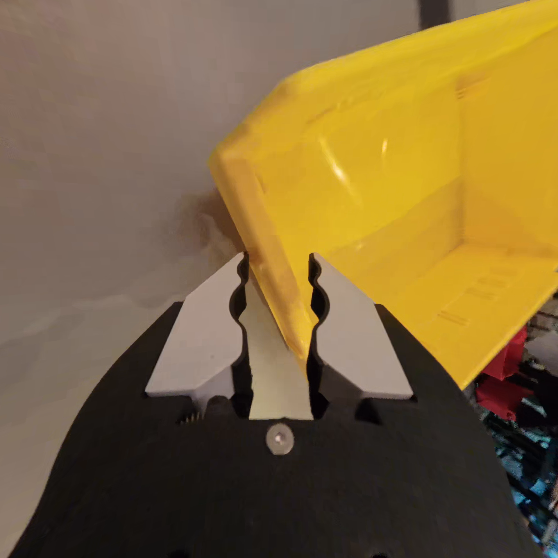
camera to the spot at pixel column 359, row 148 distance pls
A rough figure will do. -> Looks like 20 centimeters.
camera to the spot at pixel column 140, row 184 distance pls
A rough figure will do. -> Looks like 14 centimeters.
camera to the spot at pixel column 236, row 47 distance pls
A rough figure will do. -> Looks like 15 centimeters.
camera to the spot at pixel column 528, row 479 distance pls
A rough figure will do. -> Looks like 259 centimeters.
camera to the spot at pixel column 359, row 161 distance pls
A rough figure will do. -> Looks like 21 centimeters.
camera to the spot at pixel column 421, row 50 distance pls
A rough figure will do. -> Looks like 9 centimeters.
